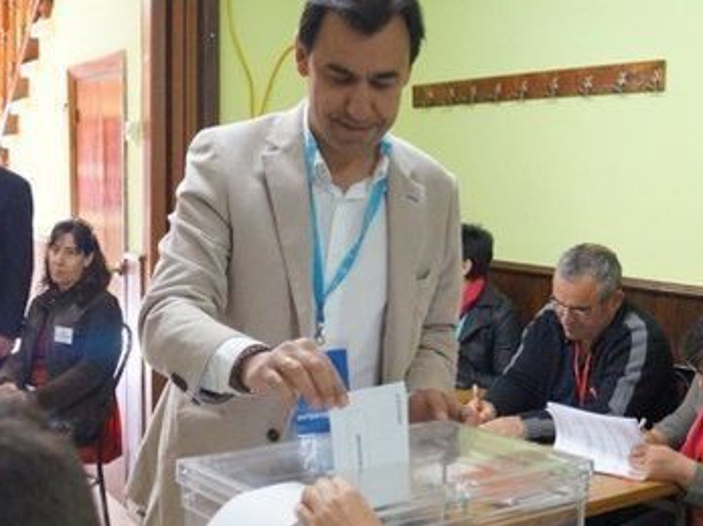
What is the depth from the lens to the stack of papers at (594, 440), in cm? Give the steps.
Edge pixels: (546, 410), (642, 429)
True size across the view ~ 23.1 cm
Apparent size = sqrt((642 - 546)**2 + (429 - 410)**2) = 98 px
Focal length ~ 1130 px
Depth = focal length * true size / apparent size = 1130 * 23.1 / 98 = 266.4 cm
